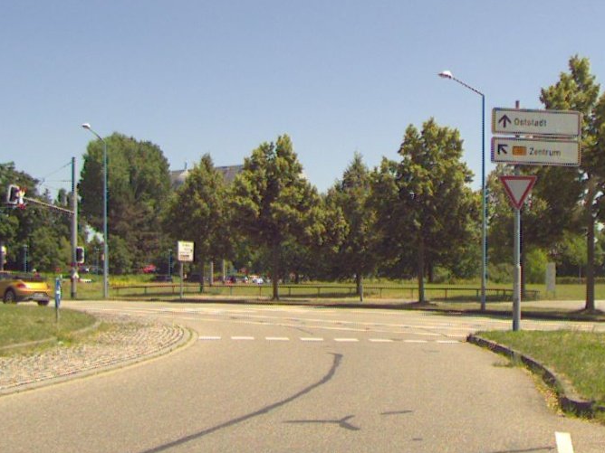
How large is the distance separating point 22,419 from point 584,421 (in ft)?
17.6

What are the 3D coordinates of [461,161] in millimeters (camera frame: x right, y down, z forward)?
(8302, -3238, 47035)

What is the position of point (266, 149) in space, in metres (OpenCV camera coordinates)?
(-2.12, -4.37, 52.98)

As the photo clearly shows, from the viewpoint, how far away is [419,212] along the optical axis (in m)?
44.1

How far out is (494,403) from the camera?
9.71 meters

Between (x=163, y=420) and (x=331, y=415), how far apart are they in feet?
5.64

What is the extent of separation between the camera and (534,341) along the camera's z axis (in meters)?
15.8

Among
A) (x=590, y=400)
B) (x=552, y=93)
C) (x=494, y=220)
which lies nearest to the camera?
(x=590, y=400)

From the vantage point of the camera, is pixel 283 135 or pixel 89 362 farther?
pixel 283 135

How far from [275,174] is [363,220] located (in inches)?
304

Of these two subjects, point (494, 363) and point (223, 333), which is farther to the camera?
point (223, 333)

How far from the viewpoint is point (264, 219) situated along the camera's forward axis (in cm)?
5217

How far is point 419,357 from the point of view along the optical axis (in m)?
14.8

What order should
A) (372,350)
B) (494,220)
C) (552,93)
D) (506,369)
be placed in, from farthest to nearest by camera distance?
(494,220) → (552,93) → (372,350) → (506,369)

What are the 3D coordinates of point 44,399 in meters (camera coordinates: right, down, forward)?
(-2.76, 1.78, 9.43)

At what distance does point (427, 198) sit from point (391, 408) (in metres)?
35.3

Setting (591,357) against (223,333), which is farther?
(223,333)

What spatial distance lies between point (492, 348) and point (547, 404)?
6.90 meters

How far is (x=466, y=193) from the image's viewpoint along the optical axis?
43333 millimetres

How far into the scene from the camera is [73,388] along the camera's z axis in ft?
33.5

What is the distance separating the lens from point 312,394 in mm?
10185

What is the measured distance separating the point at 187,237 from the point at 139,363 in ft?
137

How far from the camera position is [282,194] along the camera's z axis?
50.9m
